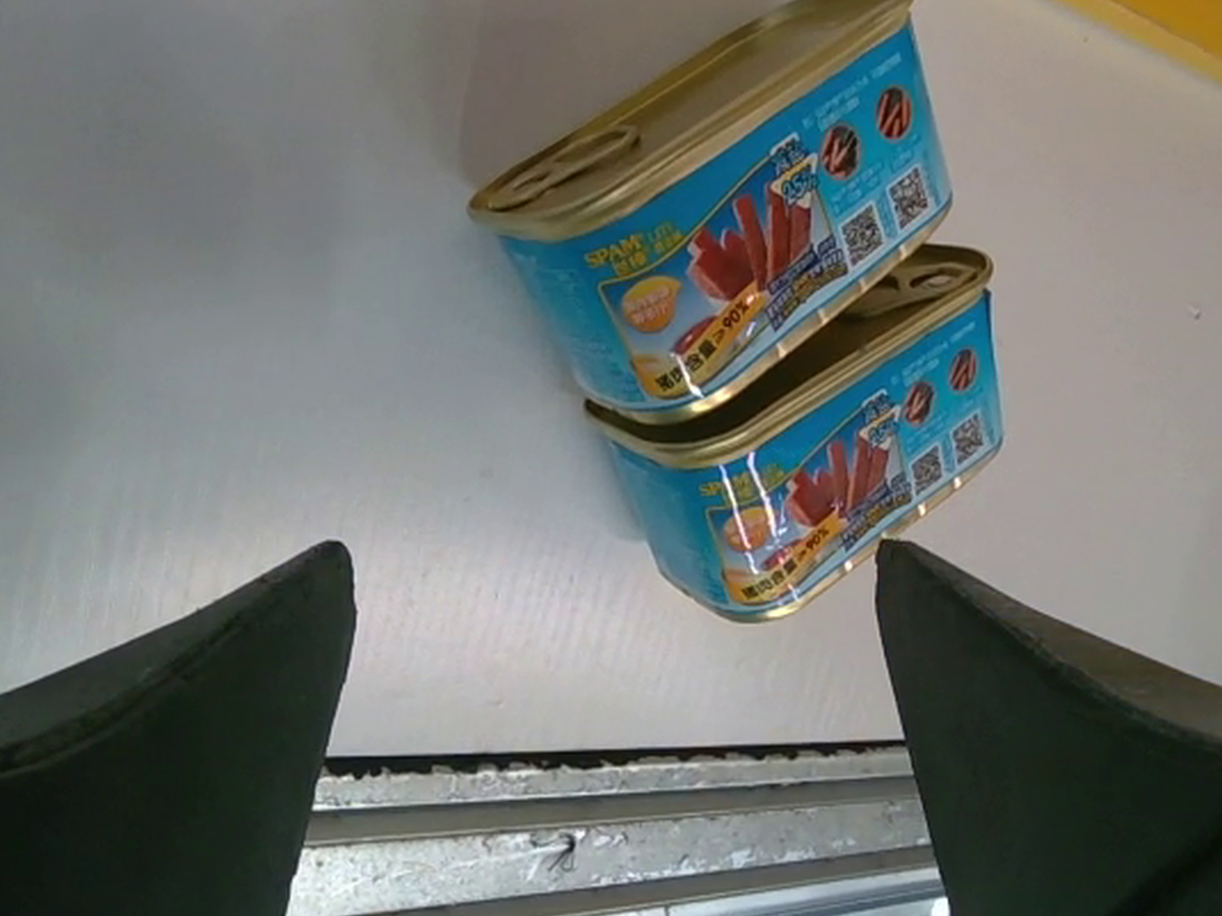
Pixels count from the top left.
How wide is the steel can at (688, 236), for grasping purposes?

My estimate is 3.7 in.

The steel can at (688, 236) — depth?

The depth is 6.5 in.

